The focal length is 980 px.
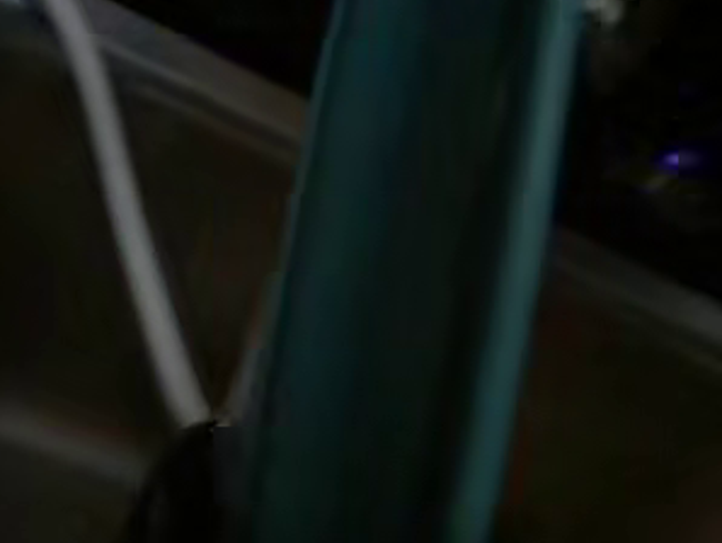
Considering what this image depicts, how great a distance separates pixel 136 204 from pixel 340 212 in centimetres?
28.5

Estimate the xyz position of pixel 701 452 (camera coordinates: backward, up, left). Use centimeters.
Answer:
(-46.9, -8.2, -15.3)

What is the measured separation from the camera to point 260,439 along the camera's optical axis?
8.0 cm

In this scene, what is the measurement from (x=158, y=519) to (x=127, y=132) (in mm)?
297

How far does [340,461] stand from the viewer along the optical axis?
73 millimetres

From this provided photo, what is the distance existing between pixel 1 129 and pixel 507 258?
306 mm

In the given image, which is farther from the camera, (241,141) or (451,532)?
(241,141)

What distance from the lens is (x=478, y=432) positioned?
68 mm

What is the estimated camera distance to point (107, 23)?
358mm

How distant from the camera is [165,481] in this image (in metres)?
0.086

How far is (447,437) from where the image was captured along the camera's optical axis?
68 millimetres

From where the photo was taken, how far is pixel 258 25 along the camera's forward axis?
40.4 centimetres

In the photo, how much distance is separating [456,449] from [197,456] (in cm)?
3.2

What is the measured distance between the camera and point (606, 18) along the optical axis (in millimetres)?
432

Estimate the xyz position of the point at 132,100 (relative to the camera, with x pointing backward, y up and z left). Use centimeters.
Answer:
(-35.6, 6.4, 8.5)

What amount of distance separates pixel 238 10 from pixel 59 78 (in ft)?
0.299

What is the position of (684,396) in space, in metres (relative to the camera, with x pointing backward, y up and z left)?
(-0.459, -0.056, -0.143)

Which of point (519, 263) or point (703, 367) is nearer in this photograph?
point (519, 263)

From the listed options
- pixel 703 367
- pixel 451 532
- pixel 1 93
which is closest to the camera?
pixel 451 532

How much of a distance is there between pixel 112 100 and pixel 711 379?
28.9cm

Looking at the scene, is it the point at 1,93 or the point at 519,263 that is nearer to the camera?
the point at 519,263

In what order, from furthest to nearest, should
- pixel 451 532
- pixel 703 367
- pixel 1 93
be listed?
pixel 703 367
pixel 1 93
pixel 451 532

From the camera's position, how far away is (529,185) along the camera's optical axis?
0.223ft
